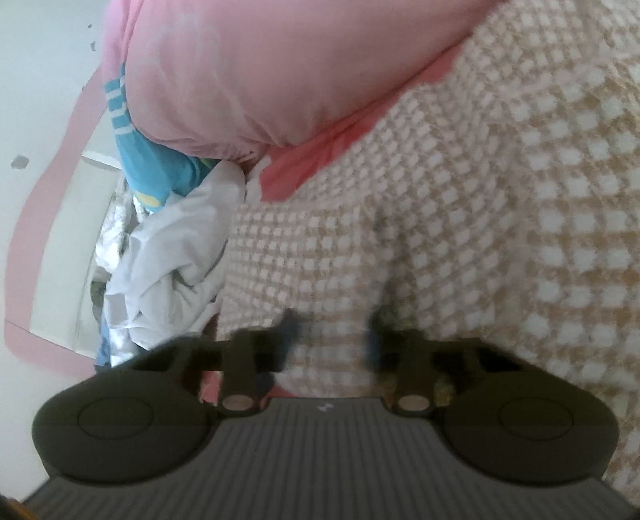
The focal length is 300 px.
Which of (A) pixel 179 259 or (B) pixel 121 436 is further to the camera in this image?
(A) pixel 179 259

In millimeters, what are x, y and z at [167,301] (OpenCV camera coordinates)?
(-179, 60, 298)

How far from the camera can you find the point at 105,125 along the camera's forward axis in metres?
0.855

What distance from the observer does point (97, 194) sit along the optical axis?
0.848 metres

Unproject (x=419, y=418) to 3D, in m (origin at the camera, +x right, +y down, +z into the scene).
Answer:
(0.020, 0.037, 0.055)

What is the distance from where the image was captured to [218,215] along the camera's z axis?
1.123 feet

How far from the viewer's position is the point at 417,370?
2.84 inches

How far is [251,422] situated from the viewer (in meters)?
0.053

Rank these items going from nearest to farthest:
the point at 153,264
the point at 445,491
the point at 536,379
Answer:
the point at 445,491 < the point at 536,379 < the point at 153,264

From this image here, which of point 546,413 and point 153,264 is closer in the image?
point 546,413

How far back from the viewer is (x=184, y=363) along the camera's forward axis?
0.234ft

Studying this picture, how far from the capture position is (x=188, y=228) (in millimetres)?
325

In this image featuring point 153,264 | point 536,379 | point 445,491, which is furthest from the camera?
point 153,264

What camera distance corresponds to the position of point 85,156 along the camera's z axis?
0.806 metres

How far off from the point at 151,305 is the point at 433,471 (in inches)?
13.32

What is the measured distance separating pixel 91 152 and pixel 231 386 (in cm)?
120.3

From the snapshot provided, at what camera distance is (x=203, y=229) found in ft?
1.082

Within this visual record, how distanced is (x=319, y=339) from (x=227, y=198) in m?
0.267

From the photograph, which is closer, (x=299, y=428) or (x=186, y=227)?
(x=299, y=428)

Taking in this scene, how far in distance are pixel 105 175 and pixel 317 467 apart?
120.8 centimetres

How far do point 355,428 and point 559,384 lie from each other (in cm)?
5.3

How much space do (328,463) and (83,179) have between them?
1218 millimetres

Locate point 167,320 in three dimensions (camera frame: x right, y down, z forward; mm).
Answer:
(-181, 82, 296)
